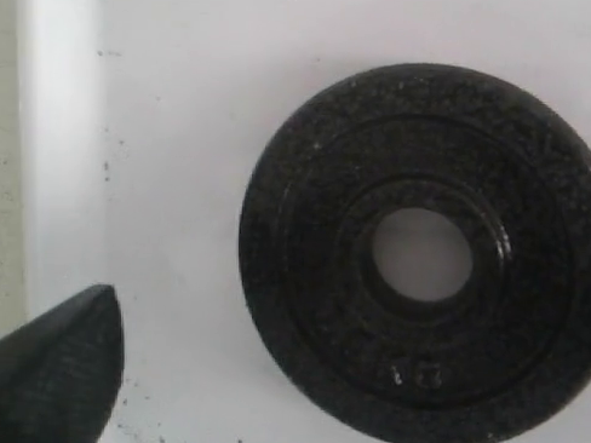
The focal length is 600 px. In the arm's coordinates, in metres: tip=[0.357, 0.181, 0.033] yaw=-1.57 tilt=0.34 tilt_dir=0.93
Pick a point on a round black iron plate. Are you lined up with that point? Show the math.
Round black iron plate: pixel (463, 370)
Going straight down, the gripper lands at: (408, 282)
Error right in the image ≈ 0.015 m
Error up in the image ≈ -0.016 m
Image right, in the arm's axes = (cos(yaw), sin(yaw)) = (cos(-1.57), sin(-1.57)) = (0.001, -1.000)
Image up, in the arm's axes = (-sin(yaw), cos(yaw)) = (1.000, 0.001)
Move = error right * image right + error up * image up = 0.015 * (0.001, -1.000) + (-0.016) * (1.000, 0.001) = (-0.016, -0.015) m
Target = tip + move = (0.357, 0.181) + (-0.016, -0.015) = (0.341, 0.166) m
Length of the move = sqrt((-0.016)^2 + (-0.015)^2) = 0.022 m
Lined up (within 0.02 m)? 0.022 >= 0.02, so no
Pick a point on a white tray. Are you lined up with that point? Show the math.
White tray: pixel (183, 24)
Going straight down, the gripper lands at: (408, 282)
Error right in the image ≈ -0.063 m
Error up in the image ≈ 0.061 m
Image right, in the arm's axes = (cos(yaw), sin(yaw)) = (cos(-1.57), sin(-1.57)) = (0.001, -1.000)
Image up, in the arm's axes = (-sin(yaw), cos(yaw)) = (1.000, 0.001)
Move = error right * image right + error up * image up = -0.063 * (0.001, -1.000) + 0.061 * (1.000, 0.001) = (0.061, 0.063) m
Target = tip + move = (0.357, 0.181) + (0.061, 0.063) = (0.418, 0.244) m
Length of the move = sqrt(0.061^2 + 0.063^2) = 0.088 m
Lined up (within 0.02 m)? 0.088 >= 0.02, so no
